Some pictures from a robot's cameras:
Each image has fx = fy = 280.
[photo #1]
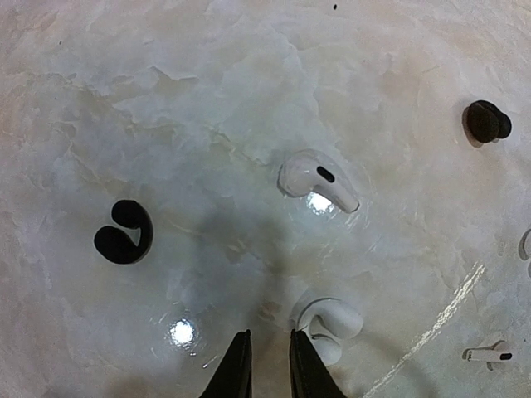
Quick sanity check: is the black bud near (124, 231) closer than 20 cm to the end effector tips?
Yes.
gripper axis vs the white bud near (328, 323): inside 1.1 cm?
No.
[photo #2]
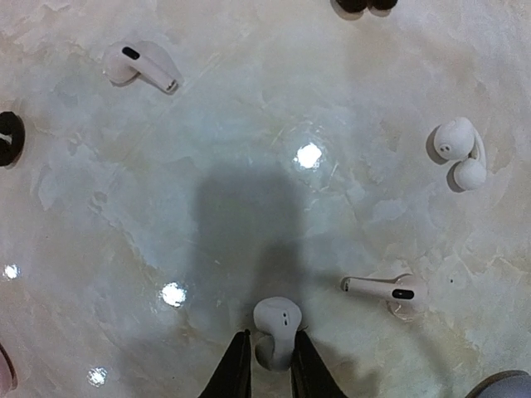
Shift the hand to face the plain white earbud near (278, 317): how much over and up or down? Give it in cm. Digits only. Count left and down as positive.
(0, -1)
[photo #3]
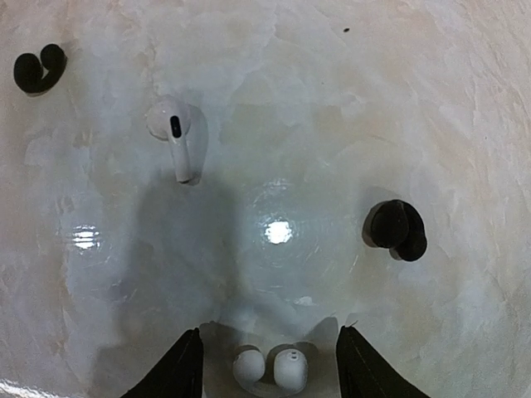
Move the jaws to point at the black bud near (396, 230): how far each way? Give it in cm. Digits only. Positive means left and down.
(-5, -3)
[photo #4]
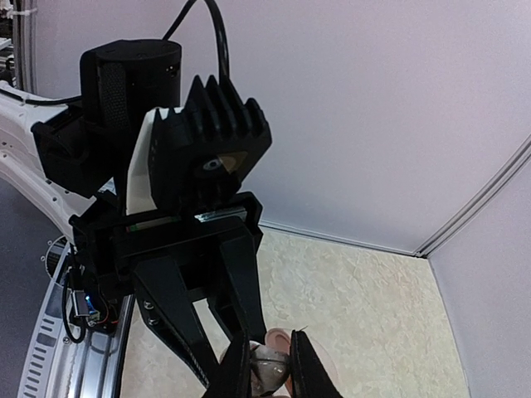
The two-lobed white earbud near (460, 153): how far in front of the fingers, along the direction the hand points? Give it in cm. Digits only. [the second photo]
2
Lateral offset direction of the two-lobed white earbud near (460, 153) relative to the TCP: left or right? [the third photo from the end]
right
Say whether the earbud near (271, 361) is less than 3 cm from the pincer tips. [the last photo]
Yes.
